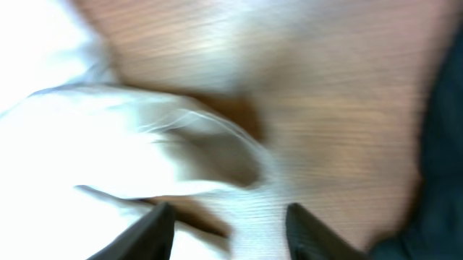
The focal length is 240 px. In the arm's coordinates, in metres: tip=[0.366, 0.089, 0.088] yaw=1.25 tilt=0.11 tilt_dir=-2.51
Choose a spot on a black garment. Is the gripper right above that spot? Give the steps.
Black garment: pixel (430, 240)
Spot straight below the gripper: (241, 132)
Offset right in the image ≈ 0.146 m
Offset up in the image ≈ -0.075 m
Image right, in the arm's axes = (cos(yaw), sin(yaw)) = (cos(1.25), sin(1.25)) = (0.315, 0.949)
Image up, in the arm's axes = (-sin(yaw), cos(yaw)) = (-0.949, 0.315)
Move = offset right × image right + offset up × image up = 0.146 × (0.315, 0.949) + (-0.075) × (-0.949, 0.315) = (0.117, 0.115) m
New position = tip + move = (0.366, 0.089) + (0.117, 0.115) = (0.483, 0.204) m
Distance to move = √(0.117² + 0.115²) = 0.164 m
Lined up (within 0.02 m)? 0.164 ≥ 0.02, so no
